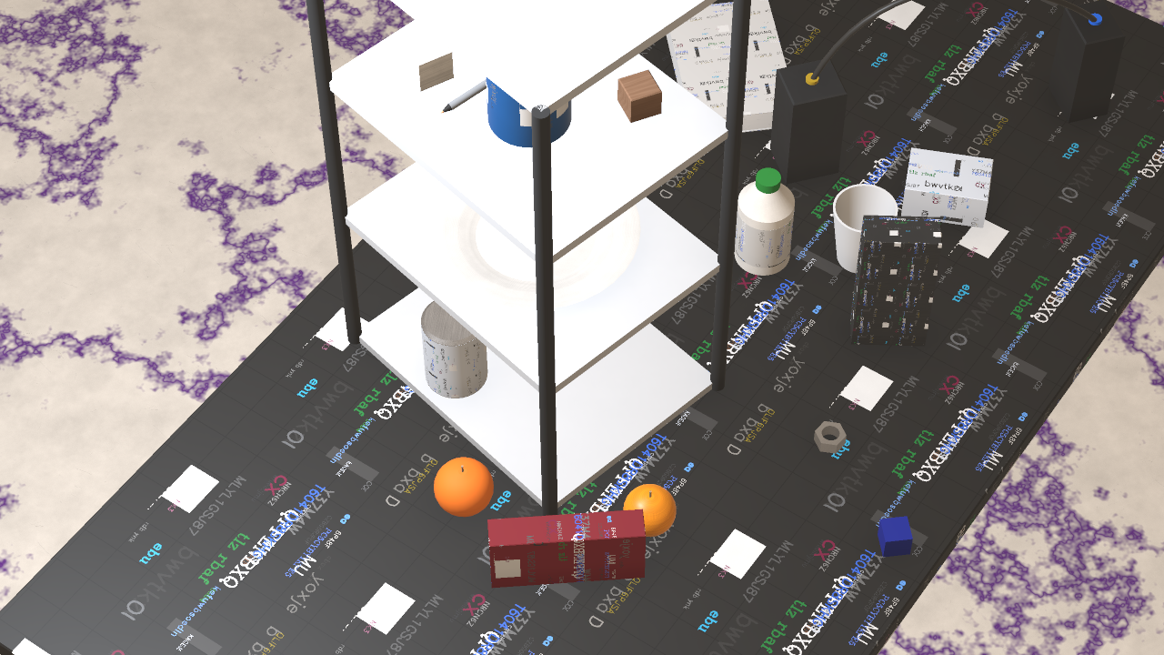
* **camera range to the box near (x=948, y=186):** 3.13 meters
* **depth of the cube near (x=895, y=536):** 2.84 meters
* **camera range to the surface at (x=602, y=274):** 2.80 meters
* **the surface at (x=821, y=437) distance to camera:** 2.94 meters
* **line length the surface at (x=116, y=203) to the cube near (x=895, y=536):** 1.79 meters
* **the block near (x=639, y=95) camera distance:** 2.63 meters
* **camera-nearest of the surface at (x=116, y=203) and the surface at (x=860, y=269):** The surface at (x=860, y=269)
